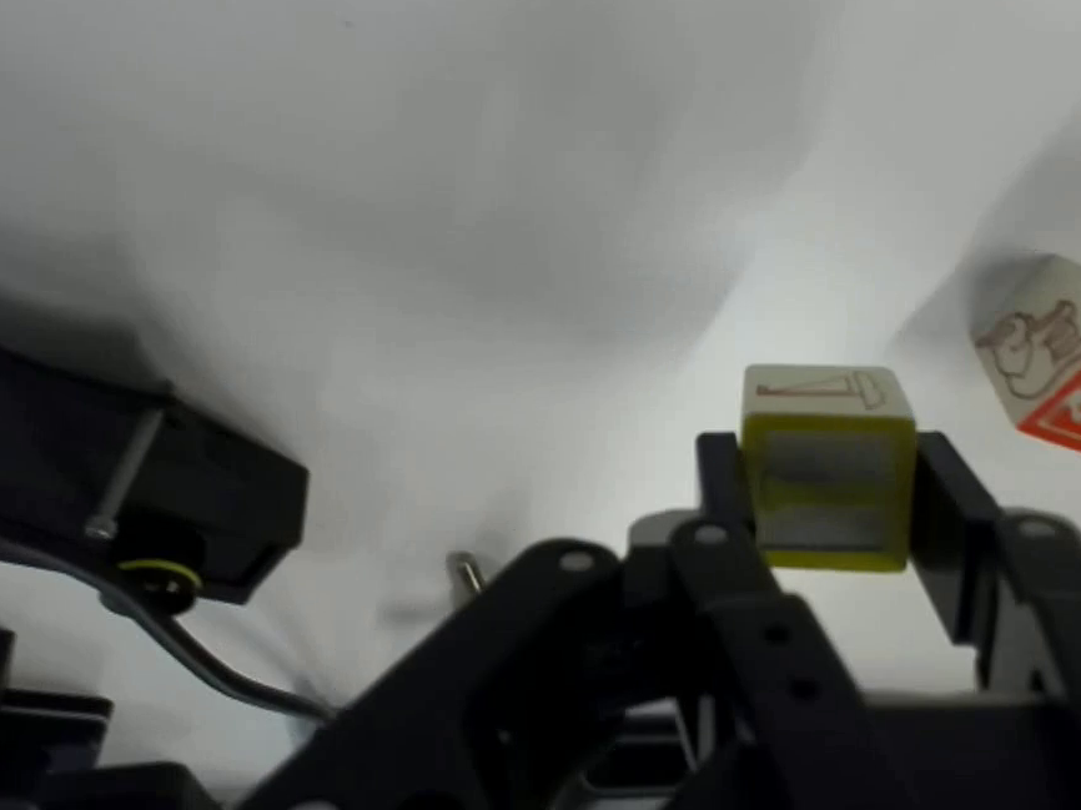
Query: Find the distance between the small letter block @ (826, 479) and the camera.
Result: 160 millimeters
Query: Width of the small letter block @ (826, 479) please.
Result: 29 millimeters
